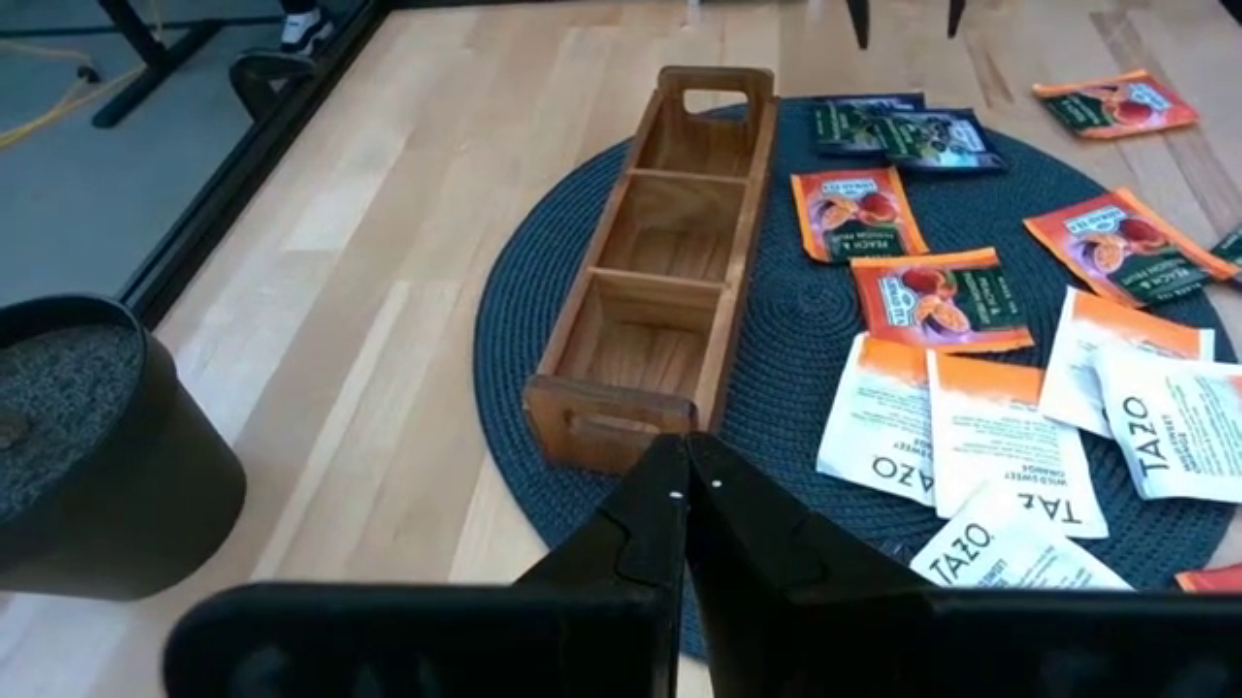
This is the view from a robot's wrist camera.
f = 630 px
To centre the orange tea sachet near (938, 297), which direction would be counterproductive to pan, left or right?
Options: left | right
left
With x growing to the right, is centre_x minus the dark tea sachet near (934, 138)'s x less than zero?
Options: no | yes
yes
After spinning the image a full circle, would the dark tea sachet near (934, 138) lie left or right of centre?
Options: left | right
right
